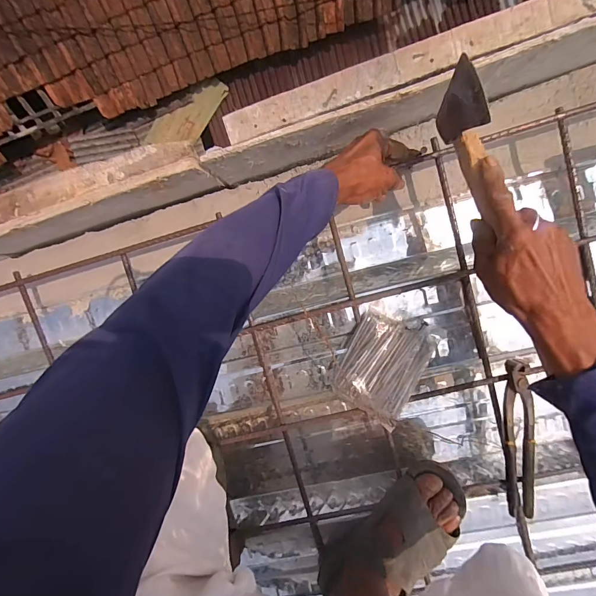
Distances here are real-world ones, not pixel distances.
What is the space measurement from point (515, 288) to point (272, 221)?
0.736ft

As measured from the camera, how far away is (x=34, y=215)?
44.2cm

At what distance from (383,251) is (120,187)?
362mm

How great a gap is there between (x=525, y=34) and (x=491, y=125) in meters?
0.129

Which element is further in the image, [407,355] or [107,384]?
[407,355]

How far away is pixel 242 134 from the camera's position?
1.324 feet

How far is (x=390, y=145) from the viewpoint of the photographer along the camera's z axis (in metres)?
0.422

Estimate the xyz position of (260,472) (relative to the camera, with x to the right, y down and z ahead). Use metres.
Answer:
(-0.063, 0.295, 0.597)

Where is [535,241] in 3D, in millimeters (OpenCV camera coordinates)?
(208, -50, 308)

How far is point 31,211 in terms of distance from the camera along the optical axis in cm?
44.3

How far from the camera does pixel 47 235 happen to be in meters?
0.549

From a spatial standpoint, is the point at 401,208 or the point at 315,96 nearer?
the point at 315,96

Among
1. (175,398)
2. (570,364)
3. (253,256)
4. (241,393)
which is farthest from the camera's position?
(241,393)

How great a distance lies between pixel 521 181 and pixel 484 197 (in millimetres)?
215

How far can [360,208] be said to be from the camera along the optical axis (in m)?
0.517

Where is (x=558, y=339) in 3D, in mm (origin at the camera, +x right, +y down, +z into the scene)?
(220, 35, 298)

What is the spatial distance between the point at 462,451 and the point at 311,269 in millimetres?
373

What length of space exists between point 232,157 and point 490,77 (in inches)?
12.52

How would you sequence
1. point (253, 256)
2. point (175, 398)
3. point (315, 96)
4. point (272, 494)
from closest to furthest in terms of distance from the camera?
point (175, 398) < point (253, 256) < point (315, 96) < point (272, 494)

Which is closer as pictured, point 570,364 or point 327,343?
point 570,364

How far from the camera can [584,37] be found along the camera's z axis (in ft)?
1.261

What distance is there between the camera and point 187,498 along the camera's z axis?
0.254 m

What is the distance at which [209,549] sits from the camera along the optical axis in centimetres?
28.6
